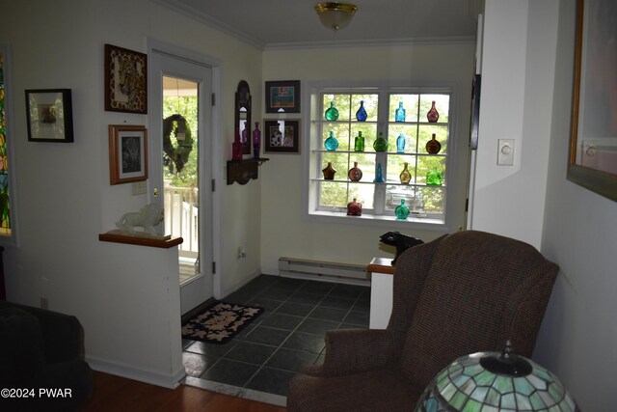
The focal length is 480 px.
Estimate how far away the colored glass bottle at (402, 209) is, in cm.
467.6
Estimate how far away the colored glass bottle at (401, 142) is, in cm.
466.8
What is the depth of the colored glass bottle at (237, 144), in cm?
435.9
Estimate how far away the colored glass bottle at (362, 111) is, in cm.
473.4
